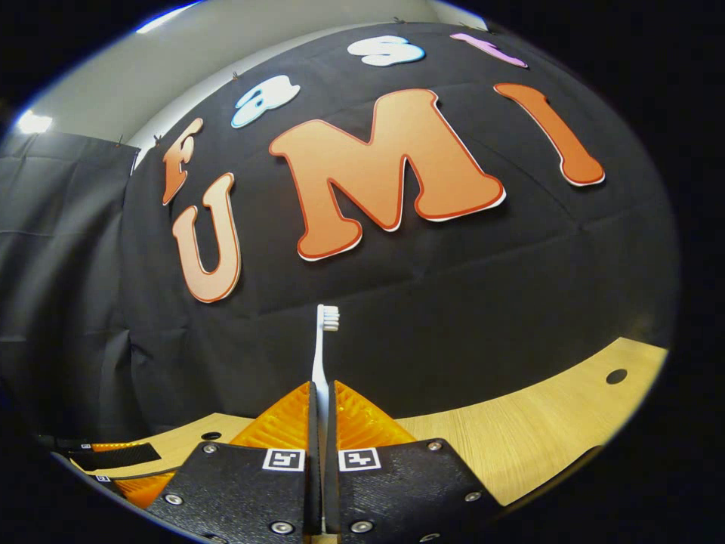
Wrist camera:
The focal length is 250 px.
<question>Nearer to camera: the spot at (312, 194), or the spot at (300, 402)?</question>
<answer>The spot at (300, 402).</answer>
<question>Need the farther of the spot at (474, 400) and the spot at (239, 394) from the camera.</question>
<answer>The spot at (239, 394).</answer>
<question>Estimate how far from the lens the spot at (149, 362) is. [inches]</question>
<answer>20 inches.</answer>
